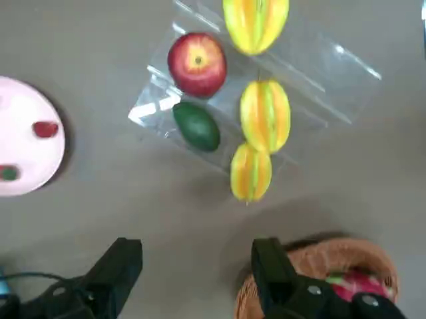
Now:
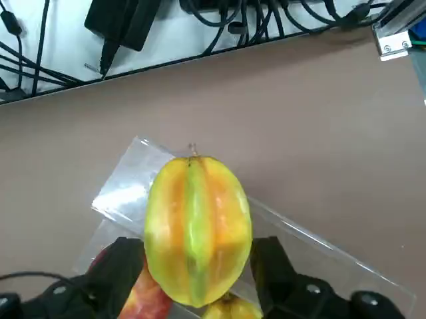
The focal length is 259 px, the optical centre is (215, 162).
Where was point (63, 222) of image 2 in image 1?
[120, 56]
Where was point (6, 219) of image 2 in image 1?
[75, 52]
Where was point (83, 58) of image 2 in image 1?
out of view
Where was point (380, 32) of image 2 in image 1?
out of view
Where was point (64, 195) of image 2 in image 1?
[120, 33]
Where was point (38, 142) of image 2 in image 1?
out of view
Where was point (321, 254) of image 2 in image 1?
[318, 89]
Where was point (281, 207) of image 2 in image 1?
[291, 50]
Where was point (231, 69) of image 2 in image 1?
out of view
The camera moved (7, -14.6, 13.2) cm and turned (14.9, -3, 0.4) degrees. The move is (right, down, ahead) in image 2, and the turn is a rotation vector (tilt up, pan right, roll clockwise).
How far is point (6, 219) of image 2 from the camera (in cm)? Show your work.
Same point in image 1: (75, 52)
Lens distortion: small
Corrected for the turn = (75, 52) rotated by (-14.9, 3, -0.4) degrees = (100, 128)
Parallax in x = 100 - 6 = 94 px
Pixels from centre = 100 - 215 = -115 px
Depth = (focal length * move right - pixels from centre * move ahead) / parallax = (259 * 7 - (-115) * 13.2) / 94 = (1813 - (-1518)) / 94 = 3331 / 94 = 35.4 cm
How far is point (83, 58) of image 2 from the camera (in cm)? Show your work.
Same point in image 1: out of view, so can't triangulate
Depth by eye ≈ 37.8 cm
